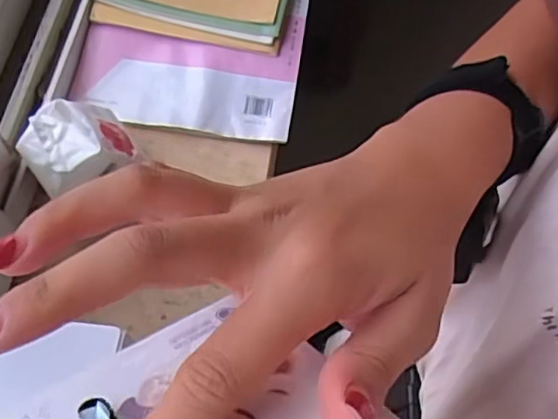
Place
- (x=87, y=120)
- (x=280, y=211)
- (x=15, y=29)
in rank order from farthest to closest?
(x=15, y=29) → (x=87, y=120) → (x=280, y=211)

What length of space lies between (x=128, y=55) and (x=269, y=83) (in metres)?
0.137

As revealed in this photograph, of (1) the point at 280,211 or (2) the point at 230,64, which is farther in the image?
(2) the point at 230,64

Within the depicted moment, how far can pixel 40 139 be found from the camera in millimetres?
465

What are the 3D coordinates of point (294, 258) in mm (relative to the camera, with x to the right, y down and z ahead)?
(4, 13, 172)

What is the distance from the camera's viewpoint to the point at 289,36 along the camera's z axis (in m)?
0.591

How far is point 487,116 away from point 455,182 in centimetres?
4.8

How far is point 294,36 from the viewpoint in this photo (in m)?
0.591

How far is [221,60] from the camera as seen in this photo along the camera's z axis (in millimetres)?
574

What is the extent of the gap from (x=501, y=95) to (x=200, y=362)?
0.181 metres

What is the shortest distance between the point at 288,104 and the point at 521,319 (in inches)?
14.15

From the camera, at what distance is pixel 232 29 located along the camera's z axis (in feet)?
1.897

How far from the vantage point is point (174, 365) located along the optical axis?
0.650 ft

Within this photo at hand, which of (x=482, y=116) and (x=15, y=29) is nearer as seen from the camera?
(x=482, y=116)

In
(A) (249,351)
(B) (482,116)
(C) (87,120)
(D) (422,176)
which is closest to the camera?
(A) (249,351)

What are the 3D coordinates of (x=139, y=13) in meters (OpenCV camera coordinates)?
(-0.135, -0.190, 0.575)

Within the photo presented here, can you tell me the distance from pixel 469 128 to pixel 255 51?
0.359 meters

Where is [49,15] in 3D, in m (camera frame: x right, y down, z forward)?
(-0.216, -0.182, 0.560)

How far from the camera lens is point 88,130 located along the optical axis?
1.512 ft

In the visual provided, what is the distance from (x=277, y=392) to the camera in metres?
0.183

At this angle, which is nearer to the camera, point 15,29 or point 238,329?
point 238,329

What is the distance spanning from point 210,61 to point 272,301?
442 mm

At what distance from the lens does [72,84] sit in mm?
557
